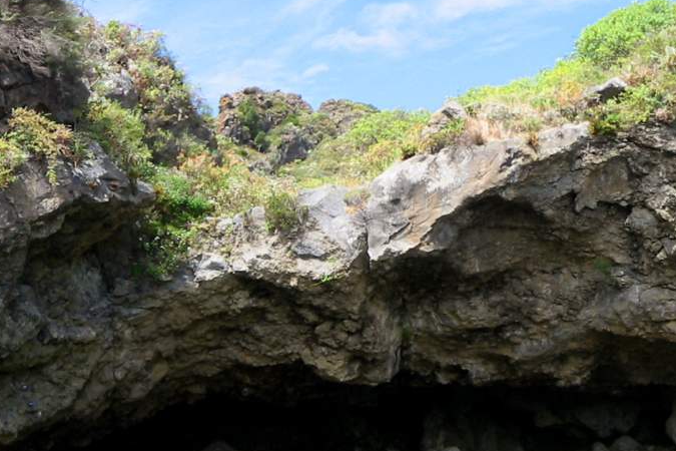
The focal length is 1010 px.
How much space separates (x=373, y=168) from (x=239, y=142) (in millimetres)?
17894

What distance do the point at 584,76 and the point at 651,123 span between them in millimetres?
4594

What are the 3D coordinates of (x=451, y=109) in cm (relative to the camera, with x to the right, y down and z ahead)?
(220, -224, 1943)

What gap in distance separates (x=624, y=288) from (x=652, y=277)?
58 centimetres

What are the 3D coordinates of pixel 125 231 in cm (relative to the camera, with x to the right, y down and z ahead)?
(-390, 10, 1910)

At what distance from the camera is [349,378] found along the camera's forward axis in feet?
67.1

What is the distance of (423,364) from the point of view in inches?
834

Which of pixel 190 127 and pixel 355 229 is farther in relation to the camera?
pixel 190 127

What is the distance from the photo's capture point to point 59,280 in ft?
59.4

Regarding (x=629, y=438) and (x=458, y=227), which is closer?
(x=458, y=227)

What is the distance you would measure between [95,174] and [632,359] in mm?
11609

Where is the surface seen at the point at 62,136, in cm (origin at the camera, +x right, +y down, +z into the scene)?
(-450, -146, 1704)

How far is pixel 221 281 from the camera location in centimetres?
1895

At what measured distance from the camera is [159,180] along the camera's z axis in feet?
64.5

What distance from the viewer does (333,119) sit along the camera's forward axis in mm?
40173

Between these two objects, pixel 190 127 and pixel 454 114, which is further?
pixel 190 127

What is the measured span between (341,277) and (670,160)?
646 centimetres

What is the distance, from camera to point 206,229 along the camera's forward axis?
19.4m

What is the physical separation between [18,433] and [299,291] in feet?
17.9

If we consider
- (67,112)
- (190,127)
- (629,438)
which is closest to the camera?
(67,112)

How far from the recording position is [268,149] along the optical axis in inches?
1485

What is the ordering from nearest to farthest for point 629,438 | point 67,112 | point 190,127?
point 67,112 → point 629,438 → point 190,127

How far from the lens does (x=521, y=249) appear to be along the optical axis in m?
19.3
